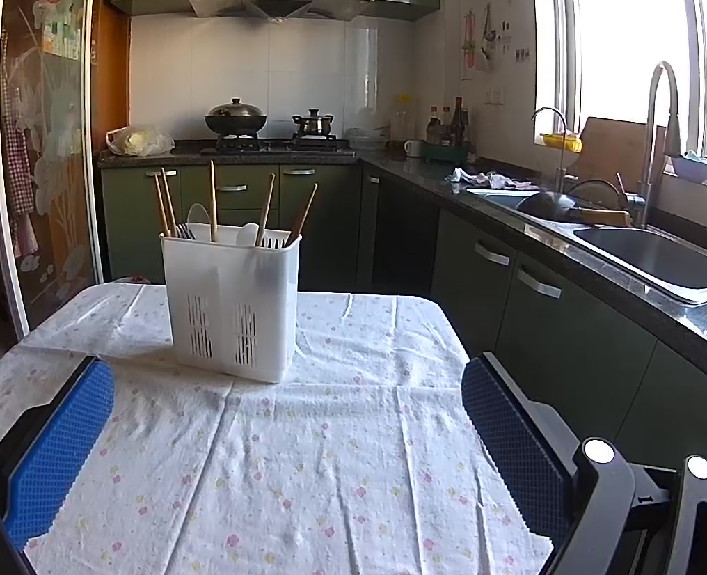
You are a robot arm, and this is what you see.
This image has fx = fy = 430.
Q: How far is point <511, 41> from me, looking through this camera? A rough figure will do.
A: Somewhere near 154 cm.
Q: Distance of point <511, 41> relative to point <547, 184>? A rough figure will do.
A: My estimate is 69 cm.
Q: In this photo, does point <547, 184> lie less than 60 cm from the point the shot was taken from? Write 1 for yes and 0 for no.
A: 0
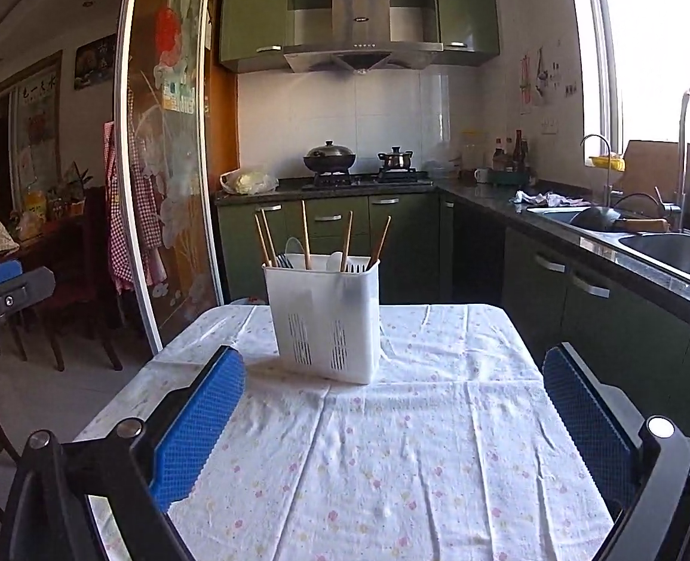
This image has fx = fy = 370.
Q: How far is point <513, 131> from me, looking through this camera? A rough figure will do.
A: Somewhere near 193 cm.
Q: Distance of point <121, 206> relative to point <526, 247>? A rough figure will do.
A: My estimate is 134 cm.
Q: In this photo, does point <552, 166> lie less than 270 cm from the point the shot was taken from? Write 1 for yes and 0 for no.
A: 1
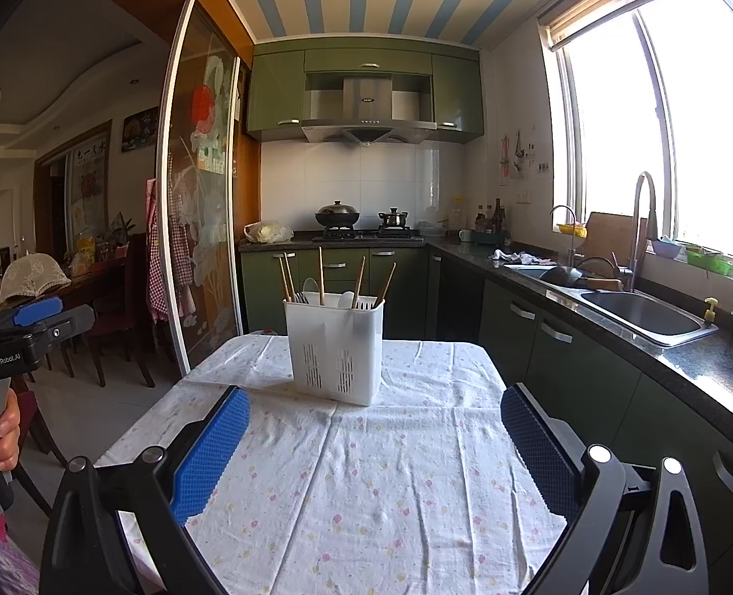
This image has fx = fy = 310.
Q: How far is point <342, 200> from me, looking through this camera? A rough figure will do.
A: Somewhere near 243 cm.
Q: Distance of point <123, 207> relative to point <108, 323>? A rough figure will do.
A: My estimate is 147 cm.
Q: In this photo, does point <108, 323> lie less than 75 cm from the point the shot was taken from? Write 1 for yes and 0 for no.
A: 0
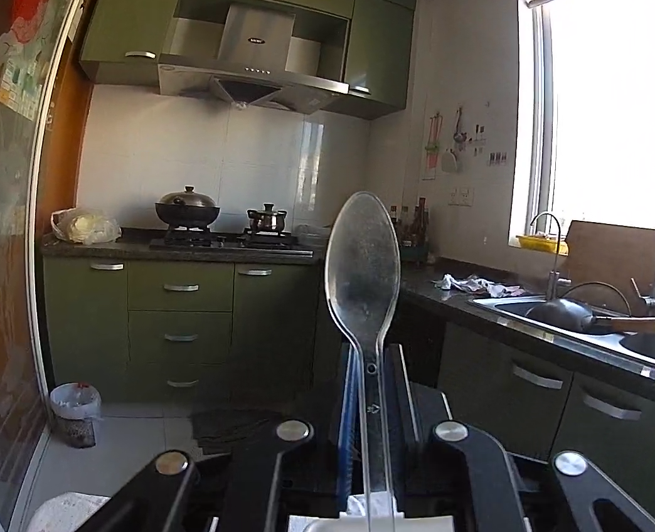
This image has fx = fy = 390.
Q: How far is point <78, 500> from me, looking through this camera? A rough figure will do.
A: Somewhere near 27 cm.
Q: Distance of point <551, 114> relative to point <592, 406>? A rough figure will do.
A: My estimate is 129 cm.
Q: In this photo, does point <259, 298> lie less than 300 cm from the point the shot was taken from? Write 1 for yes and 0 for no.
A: 1
